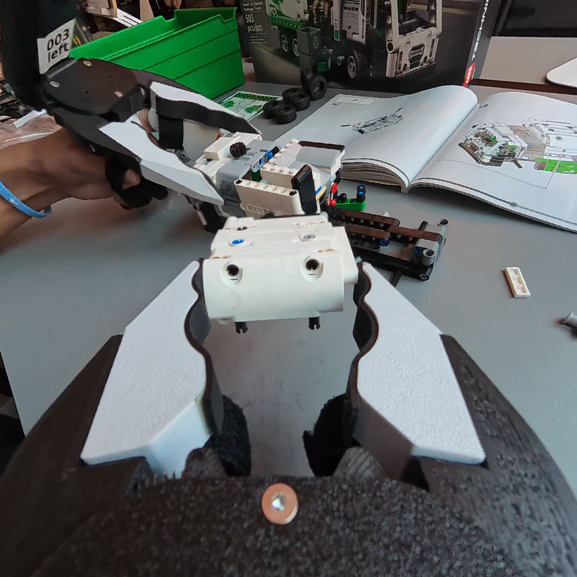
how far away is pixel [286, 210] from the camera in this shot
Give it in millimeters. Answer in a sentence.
Pixel [286, 210] lies at roughly 213 millimetres from the camera.
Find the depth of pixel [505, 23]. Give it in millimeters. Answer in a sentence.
From the viewpoint of this photo, pixel [505, 23] is 1046 millimetres away.
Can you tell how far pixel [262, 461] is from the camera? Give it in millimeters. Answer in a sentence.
Pixel [262, 461] has a depth from the camera of 160 millimetres.
